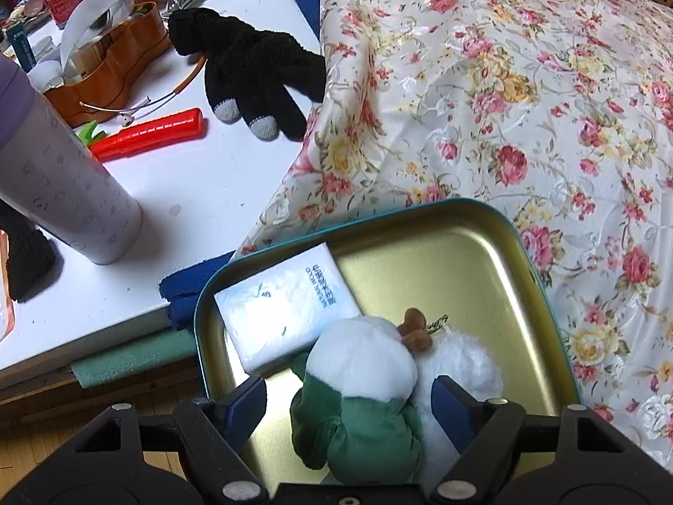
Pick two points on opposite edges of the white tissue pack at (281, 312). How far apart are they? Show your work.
Real size: about 7.1 cm
Edges: (230, 338), (344, 281)
Size in pixels = sqrt((344 - 230)^2 + (338 - 281)^2) = 127 px
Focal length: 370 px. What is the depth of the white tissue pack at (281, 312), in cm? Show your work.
Depth = focal length * real size / size in pixels = 370 * 7.1 / 127 = 20.7 cm
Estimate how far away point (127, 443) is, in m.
0.068
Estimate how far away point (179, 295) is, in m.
0.232
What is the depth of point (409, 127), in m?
0.240
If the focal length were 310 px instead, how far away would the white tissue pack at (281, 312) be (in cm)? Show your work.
Depth = focal length * real size / size in pixels = 310 * 7.1 / 127 = 17.3 cm
